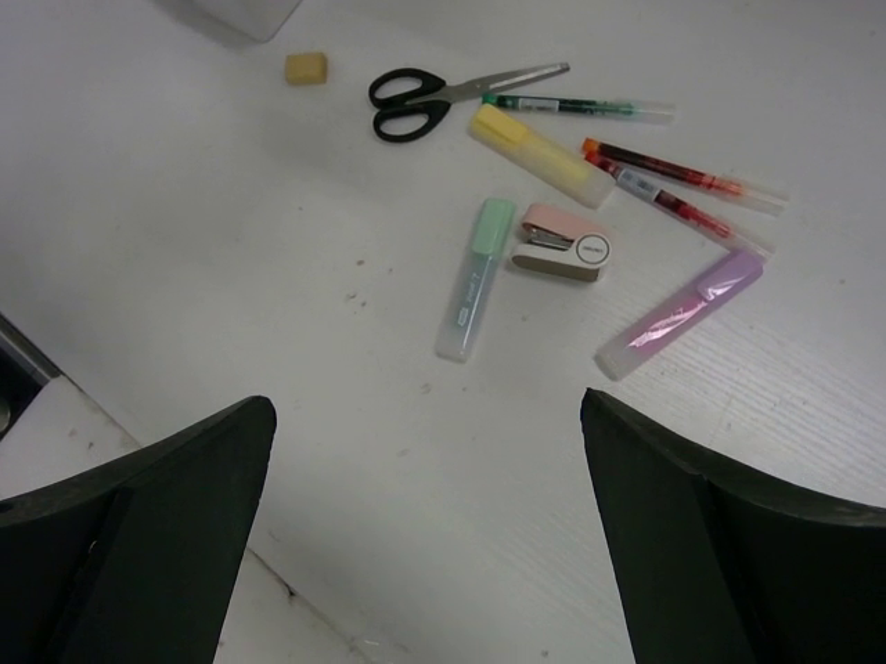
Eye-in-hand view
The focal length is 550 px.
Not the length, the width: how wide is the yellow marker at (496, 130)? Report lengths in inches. 1.0
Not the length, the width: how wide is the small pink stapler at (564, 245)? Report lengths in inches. 1.6
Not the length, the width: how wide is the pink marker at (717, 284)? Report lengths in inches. 0.9
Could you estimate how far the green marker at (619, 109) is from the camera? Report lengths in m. 0.396
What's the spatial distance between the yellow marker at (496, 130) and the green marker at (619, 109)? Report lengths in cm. 9.1
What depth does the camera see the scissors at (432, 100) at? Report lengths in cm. 42.7
